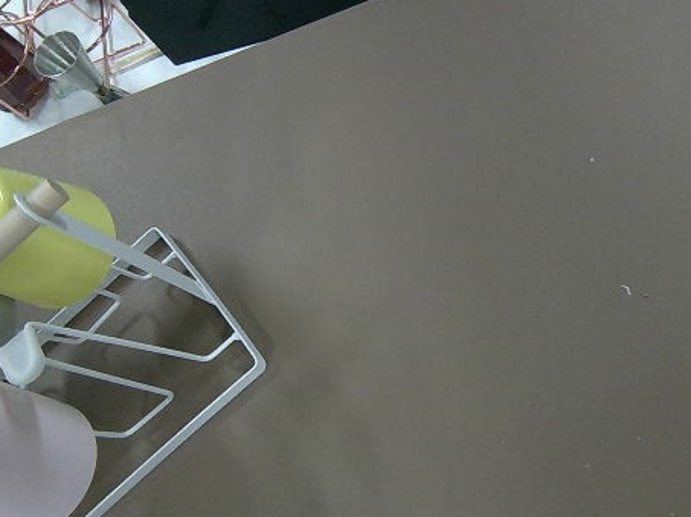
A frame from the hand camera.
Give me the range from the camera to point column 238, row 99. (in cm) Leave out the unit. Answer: 53.1
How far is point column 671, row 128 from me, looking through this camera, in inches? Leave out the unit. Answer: 16.9
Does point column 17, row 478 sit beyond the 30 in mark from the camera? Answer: no
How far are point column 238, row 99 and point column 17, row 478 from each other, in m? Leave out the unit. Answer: 0.299
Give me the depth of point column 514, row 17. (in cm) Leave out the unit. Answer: 48.4
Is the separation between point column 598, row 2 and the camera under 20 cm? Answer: no
